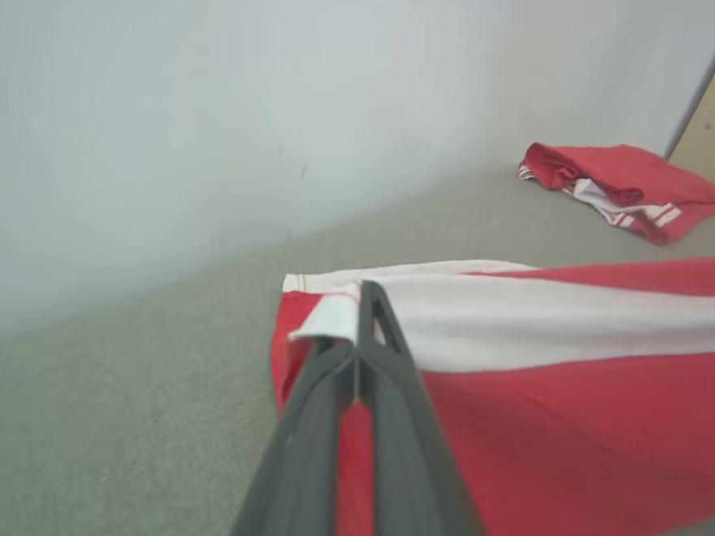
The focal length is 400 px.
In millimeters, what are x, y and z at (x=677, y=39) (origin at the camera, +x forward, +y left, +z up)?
(907, -743, 534)

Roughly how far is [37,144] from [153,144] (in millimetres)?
103

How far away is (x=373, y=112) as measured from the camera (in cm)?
56.2

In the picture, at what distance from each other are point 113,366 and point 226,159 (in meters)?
0.28

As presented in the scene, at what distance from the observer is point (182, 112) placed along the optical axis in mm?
423

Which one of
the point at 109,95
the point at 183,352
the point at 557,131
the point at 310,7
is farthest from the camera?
the point at 557,131

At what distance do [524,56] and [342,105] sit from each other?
36.7 cm

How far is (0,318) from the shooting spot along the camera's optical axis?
0.41 metres

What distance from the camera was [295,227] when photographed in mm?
578

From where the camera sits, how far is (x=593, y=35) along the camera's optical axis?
0.75m

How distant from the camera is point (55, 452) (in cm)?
22.6

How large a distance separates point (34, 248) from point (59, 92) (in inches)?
6.32

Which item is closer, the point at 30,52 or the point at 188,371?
the point at 188,371

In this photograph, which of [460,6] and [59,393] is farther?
[460,6]

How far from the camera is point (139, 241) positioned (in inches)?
17.99

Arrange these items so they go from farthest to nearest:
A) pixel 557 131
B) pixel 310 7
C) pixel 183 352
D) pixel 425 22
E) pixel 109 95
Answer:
pixel 557 131
pixel 425 22
pixel 310 7
pixel 109 95
pixel 183 352

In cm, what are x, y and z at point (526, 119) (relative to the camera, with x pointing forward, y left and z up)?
(75.9, -31.9, 28.3)

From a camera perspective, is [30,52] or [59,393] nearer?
[59,393]

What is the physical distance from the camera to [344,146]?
56.1 centimetres

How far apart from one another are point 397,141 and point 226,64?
275mm

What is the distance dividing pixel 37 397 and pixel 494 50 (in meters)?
0.72

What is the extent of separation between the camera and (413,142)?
2.067 feet

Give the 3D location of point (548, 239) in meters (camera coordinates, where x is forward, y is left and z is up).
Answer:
(0.458, -0.219, 0.033)
